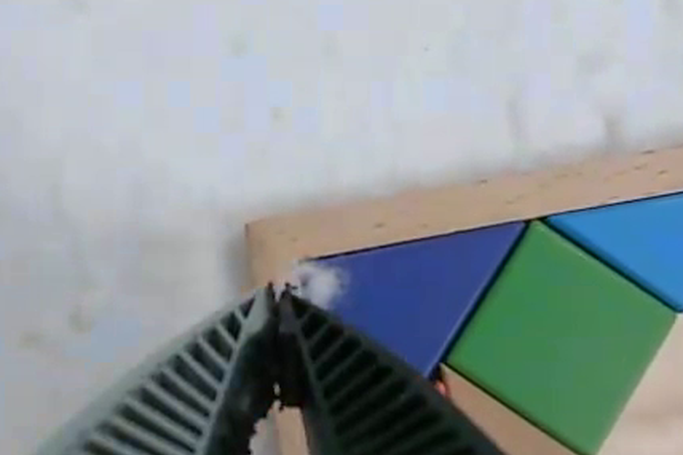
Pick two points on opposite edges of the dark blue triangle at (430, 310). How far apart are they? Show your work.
Real span ≈ 2.4 cm
Opposite edges: (417, 241), (440, 359)
Apparent span = √((440 - 417)² + (359 - 241)²) = 120 px
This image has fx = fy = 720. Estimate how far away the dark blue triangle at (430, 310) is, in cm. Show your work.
Depth = focal length × real span / apparent span = 720 × 2.4 / 120 = 14.4 cm
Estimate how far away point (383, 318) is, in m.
0.148
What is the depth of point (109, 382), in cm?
15.1
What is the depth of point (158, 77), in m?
0.161
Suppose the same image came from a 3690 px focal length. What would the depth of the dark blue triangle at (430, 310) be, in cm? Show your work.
Depth = focal length × real span / apparent span = 3690 × 2.4 / 120 = 73.8 cm
